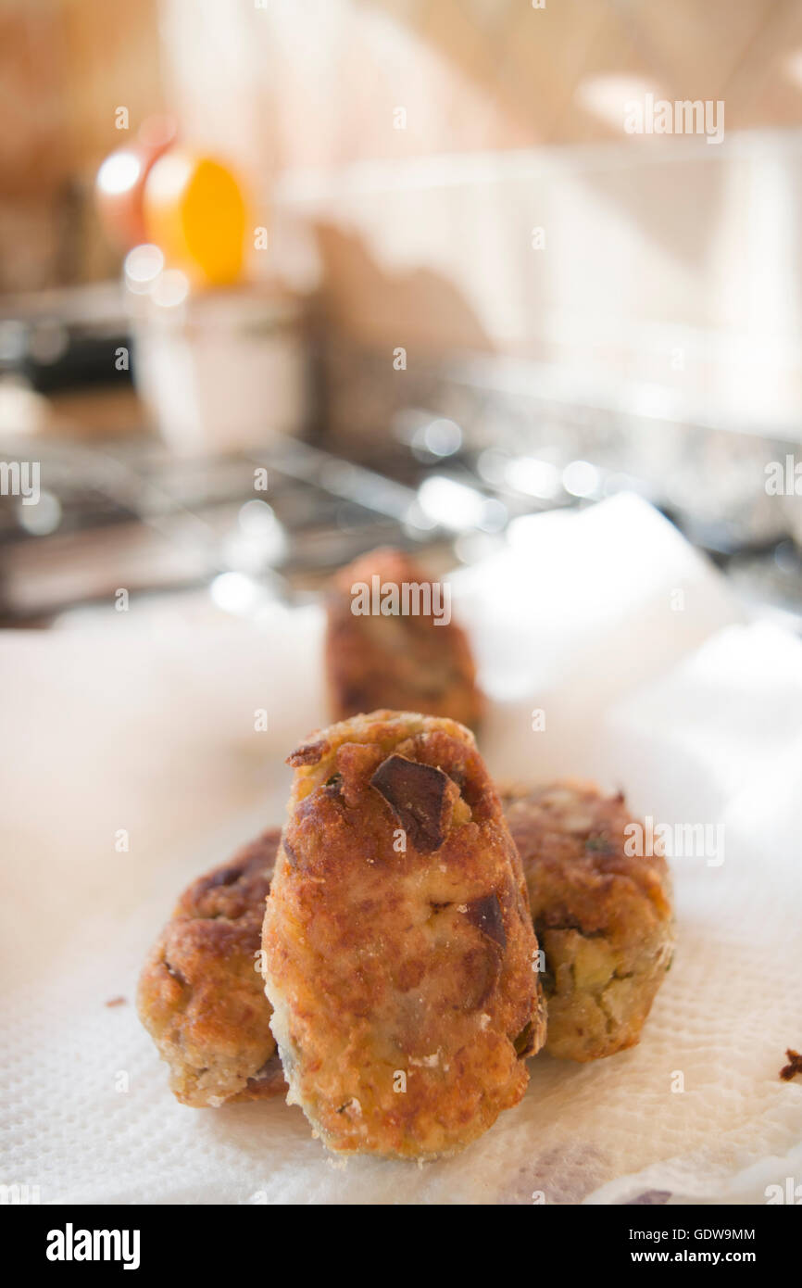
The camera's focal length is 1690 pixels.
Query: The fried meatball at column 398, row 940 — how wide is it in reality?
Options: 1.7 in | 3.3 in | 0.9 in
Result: 1.7 in
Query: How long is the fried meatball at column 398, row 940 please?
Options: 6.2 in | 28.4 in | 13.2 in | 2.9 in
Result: 2.9 in
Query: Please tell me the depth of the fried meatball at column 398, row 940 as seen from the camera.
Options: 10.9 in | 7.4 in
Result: 10.9 in
